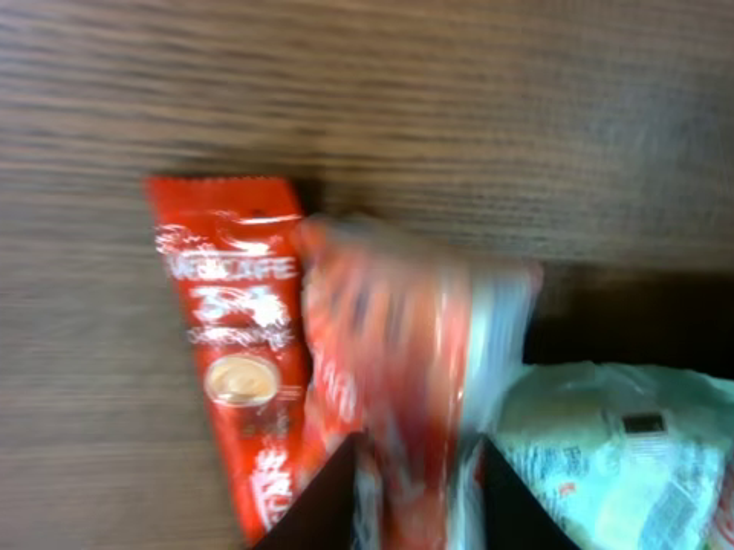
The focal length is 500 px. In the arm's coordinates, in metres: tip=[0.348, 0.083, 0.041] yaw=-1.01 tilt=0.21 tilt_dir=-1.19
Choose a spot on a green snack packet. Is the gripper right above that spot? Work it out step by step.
Green snack packet: pixel (618, 434)
Spot straight below the gripper: (417, 455)
Gap right in the picture ~ 0.054 m
Gap up in the picture ~ -0.019 m (measured parallel to the ground, though from here the point appears above the landing spot)
Picture right, in the arm's axes = (cos(yaw), sin(yaw)) = (cos(-1.01), sin(-1.01)) = (0.532, -0.847)
Picture up, in the arm's axes = (-sin(yaw), cos(yaw)) = (0.847, 0.532)
Move = gap right * picture right + gap up * picture up = 0.054 * (0.532, -0.847) + (-0.019) * (0.847, 0.532) = (0.013, -0.056) m
New position = tip + move = (0.348, 0.083) + (0.013, -0.056) = (0.361, 0.027) m
Distance to move = sqrt(0.013**2 + (-0.056)**2) = 0.057 m
Lined up (within 0.02 m)? 0.057 >= 0.02, so no
